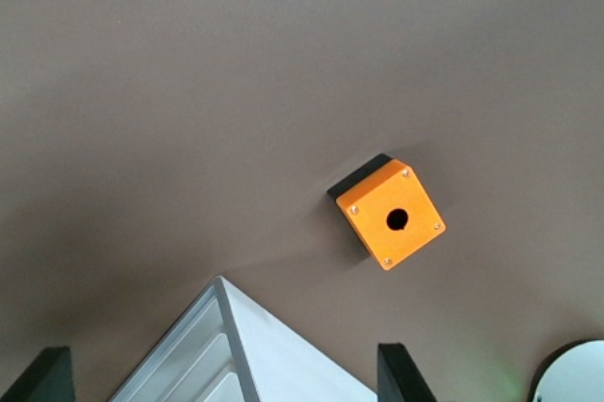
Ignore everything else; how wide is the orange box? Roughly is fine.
7 cm
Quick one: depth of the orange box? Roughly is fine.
47 cm
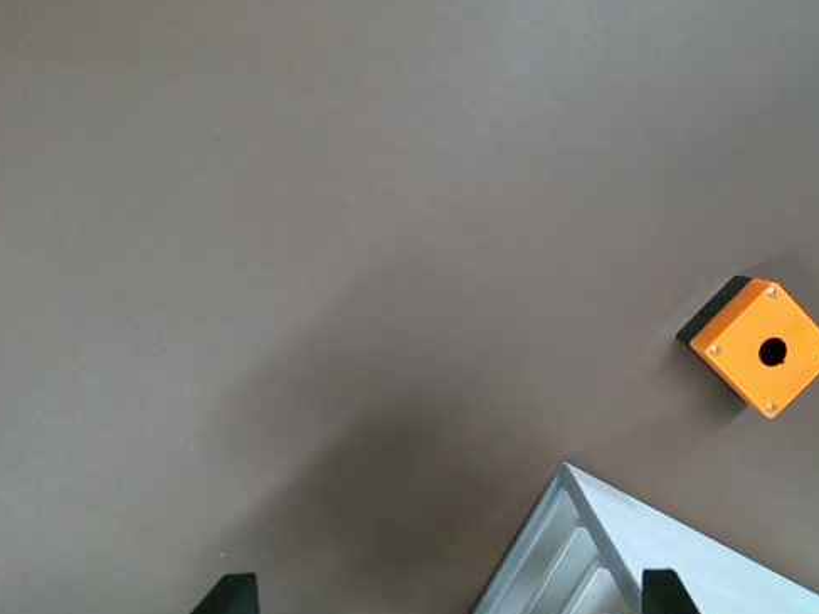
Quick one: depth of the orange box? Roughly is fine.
47 cm
